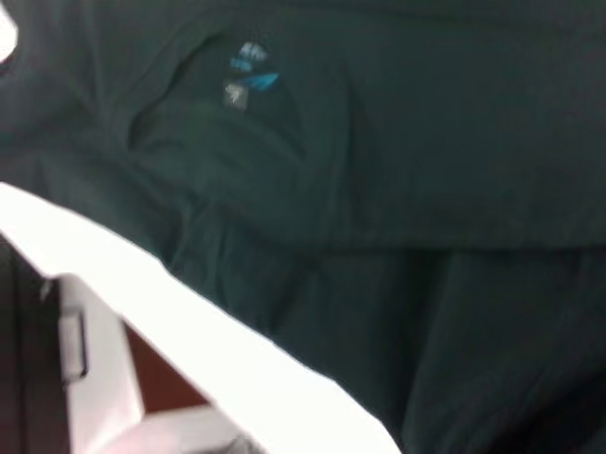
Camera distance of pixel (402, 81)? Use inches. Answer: Maybe 10.6 in.
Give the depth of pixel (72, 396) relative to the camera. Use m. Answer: 0.607 m or so.
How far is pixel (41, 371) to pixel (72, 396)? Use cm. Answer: About 4.2 cm, straight-line.
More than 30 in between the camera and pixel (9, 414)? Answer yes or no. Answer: no
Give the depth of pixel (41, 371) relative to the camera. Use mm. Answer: 598 mm from the camera.
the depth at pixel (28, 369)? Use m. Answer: Around 0.588 m.
